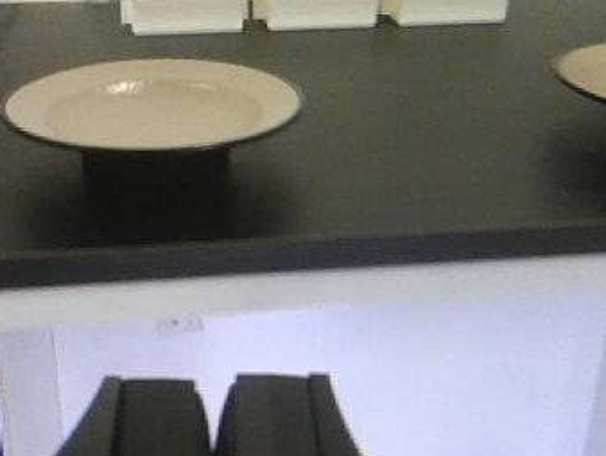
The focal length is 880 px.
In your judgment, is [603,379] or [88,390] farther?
[603,379]

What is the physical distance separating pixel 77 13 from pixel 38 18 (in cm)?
5.2

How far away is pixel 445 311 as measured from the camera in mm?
1074

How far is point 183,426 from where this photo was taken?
110 mm

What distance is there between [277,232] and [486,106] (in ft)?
1.03

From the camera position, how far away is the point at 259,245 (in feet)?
1.85

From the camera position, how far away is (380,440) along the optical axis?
3.744ft

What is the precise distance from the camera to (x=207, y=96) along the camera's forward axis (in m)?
0.71

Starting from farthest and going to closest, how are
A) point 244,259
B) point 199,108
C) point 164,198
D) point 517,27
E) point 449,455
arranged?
point 449,455 → point 517,27 → point 199,108 → point 164,198 → point 244,259

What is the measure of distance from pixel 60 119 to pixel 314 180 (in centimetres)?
19.4

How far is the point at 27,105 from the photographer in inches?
25.73

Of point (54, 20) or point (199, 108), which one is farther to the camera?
point (54, 20)

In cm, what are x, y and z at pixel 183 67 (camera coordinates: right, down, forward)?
(-10.1, -13.7, 74.8)

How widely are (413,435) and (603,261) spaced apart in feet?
1.91

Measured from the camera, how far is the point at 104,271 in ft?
1.81

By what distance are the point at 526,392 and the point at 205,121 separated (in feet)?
2.15

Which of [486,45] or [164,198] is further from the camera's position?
[486,45]

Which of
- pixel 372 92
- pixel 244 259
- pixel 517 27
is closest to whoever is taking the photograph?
pixel 244 259

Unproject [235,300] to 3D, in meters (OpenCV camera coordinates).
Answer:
(-0.044, 0.048, 0.583)

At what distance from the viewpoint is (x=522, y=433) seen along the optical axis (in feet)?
3.86

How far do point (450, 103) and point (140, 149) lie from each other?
0.36 m

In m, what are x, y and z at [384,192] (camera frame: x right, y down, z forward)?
(0.057, -0.025, 0.637)

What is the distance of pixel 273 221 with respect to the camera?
1.940ft
